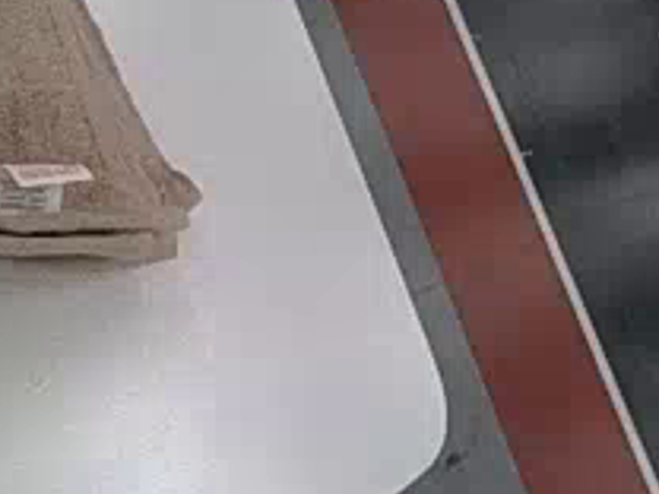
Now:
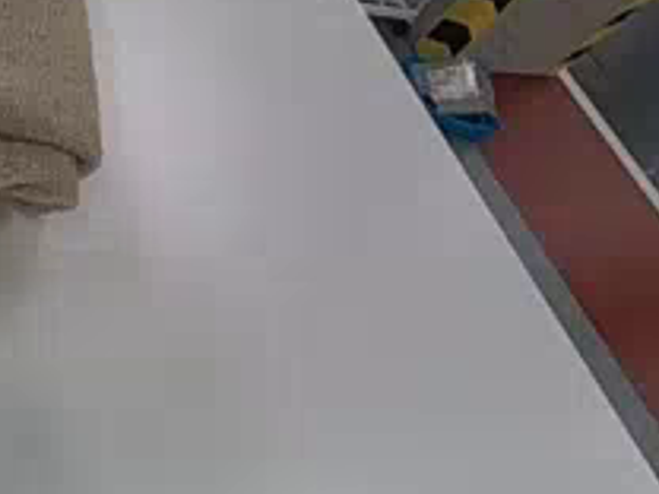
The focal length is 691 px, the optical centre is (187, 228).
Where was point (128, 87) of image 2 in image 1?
out of view
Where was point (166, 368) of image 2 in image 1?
out of view
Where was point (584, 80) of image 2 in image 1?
out of view
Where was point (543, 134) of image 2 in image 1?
out of view
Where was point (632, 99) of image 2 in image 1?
out of view
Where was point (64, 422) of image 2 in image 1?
out of view
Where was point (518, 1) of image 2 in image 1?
out of view
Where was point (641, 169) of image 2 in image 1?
[471, 35]
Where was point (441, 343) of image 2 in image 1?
out of view
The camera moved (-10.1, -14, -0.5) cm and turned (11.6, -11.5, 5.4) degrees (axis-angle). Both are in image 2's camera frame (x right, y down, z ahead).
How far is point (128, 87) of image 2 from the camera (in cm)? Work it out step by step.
In image 1: out of view, so can't triangulate
Depth by eye ≈ 35.7 cm
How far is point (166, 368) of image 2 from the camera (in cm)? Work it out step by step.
In image 1: out of view, so can't triangulate
Depth by eye ≈ 27.7 cm
